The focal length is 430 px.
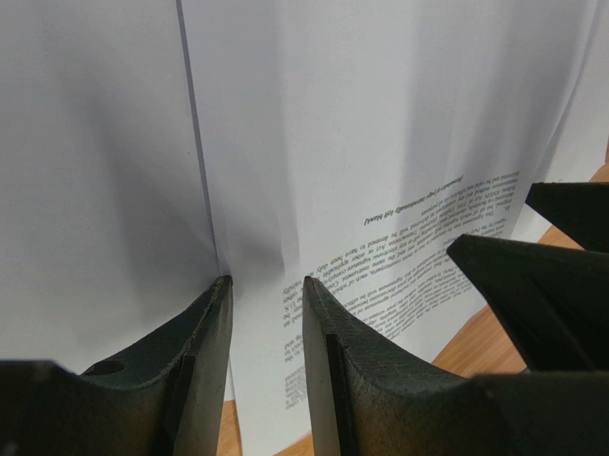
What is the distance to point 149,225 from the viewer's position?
11.9 cm

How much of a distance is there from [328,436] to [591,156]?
317 mm

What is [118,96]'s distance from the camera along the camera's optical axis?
0.325 ft

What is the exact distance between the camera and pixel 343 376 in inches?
2.86

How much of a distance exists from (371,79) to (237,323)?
100 millimetres

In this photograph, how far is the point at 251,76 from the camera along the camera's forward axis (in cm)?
11.9

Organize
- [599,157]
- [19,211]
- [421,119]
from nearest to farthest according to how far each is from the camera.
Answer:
[19,211], [421,119], [599,157]

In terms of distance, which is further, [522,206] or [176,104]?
[522,206]

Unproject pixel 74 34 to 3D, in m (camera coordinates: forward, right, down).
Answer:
(0.089, -0.050, -0.042)

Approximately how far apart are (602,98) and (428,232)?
0.530 feet

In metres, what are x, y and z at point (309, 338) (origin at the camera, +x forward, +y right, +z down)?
(0.115, 0.001, 0.030)

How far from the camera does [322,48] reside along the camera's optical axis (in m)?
0.130

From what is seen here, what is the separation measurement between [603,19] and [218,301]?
253 mm

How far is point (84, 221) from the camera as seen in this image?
0.348 ft

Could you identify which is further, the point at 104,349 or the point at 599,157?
the point at 599,157

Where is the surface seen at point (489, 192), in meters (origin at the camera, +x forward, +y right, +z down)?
(0.240, 0.100, -0.019)

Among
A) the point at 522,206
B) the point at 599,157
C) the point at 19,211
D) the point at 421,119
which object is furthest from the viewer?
the point at 599,157

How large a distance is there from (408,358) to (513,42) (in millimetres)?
167

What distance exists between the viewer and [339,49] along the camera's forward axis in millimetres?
134

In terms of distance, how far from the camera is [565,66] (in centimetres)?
23.1

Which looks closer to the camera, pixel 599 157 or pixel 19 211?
pixel 19 211

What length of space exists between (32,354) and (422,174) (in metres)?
0.161

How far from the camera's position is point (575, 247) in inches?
14.14
